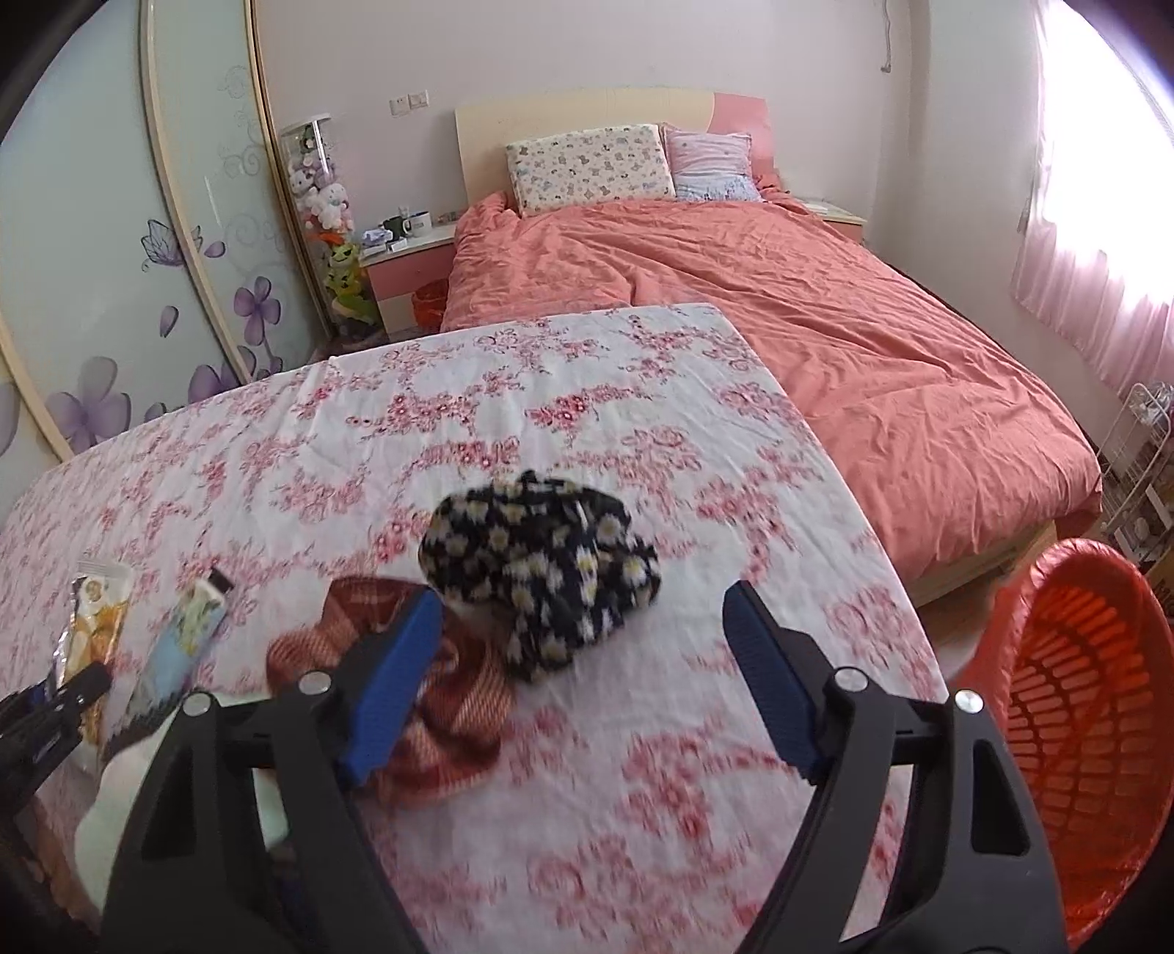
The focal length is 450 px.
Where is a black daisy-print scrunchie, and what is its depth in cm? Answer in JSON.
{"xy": [544, 566], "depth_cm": 12.7}
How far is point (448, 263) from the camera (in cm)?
161.8
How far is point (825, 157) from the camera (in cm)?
177.3
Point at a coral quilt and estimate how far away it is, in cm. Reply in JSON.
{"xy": [771, 294], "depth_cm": 96.4}
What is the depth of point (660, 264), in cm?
111.8
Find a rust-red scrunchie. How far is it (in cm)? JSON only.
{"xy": [448, 705], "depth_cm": 12.0}
